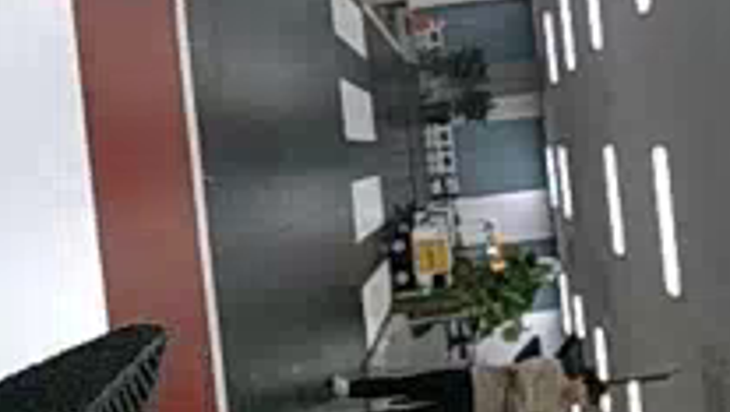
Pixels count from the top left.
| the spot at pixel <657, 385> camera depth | 7.29 meters. |
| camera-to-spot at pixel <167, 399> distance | 2.74 meters. |
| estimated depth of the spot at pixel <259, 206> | 4.05 meters. |
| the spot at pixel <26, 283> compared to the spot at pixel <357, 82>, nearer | The spot at pixel <26, 283>. |
